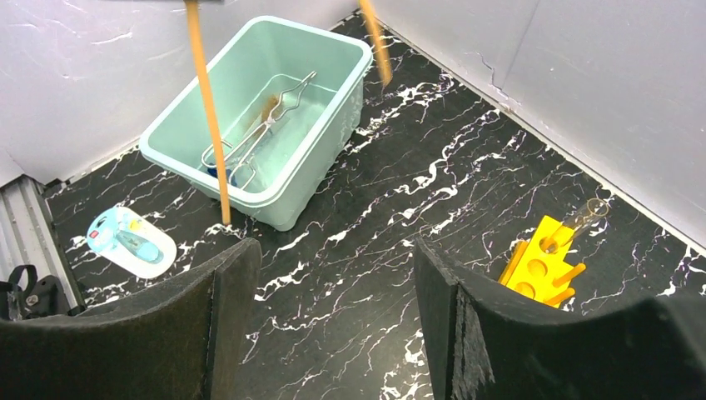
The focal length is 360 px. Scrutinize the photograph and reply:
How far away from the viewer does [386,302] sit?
482 millimetres

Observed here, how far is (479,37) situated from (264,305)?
1.789ft

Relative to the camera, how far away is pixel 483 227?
521 mm

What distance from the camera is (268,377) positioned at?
0.451 m

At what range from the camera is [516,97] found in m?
0.609

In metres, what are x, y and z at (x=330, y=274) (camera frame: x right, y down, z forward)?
(-0.033, 0.099, 0.507)

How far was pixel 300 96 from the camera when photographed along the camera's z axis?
65.1 centimetres

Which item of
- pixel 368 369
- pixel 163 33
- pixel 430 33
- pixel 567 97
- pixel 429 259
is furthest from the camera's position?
pixel 430 33

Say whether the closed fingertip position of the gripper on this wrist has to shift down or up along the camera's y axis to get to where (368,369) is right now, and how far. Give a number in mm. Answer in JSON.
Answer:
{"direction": "down", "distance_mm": 187}

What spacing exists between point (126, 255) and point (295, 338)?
0.294 m

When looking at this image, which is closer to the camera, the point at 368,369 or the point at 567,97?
the point at 368,369

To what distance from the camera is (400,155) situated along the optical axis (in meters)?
0.591

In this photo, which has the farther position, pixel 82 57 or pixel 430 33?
pixel 430 33

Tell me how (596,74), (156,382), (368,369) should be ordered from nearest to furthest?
(156,382) < (368,369) < (596,74)

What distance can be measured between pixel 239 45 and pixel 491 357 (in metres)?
0.600

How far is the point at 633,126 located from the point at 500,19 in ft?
0.799

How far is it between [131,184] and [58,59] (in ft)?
0.688

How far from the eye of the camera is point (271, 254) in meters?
0.528

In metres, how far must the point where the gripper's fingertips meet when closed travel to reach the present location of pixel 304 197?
0.382

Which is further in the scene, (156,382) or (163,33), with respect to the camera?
(163,33)

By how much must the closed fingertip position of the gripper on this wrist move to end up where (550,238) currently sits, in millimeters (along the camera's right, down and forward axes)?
(233, 22, 261)

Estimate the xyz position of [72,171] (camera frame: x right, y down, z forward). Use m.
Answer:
(-0.533, -0.062, 0.678)

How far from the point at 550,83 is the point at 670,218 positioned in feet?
0.832

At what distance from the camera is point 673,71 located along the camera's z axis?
40.9 cm

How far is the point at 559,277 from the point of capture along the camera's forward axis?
0.409m

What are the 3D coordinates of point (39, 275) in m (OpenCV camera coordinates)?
(-0.481, 0.110, 0.547)

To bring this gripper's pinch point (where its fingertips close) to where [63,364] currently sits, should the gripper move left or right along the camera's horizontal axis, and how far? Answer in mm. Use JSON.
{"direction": "left", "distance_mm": 34}
